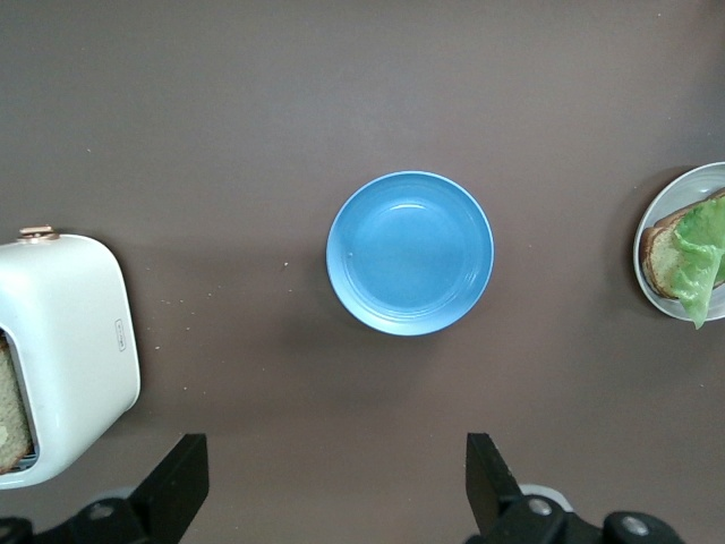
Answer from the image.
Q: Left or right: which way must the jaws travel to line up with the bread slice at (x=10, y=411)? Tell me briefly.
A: Looks like left.
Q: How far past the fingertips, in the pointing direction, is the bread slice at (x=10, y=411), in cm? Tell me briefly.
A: 21.4 centimeters or so.
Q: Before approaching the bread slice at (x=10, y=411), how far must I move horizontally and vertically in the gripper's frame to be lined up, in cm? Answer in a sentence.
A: It's 30.4 centimeters left and 7.6 centimeters down in the gripper's frame.
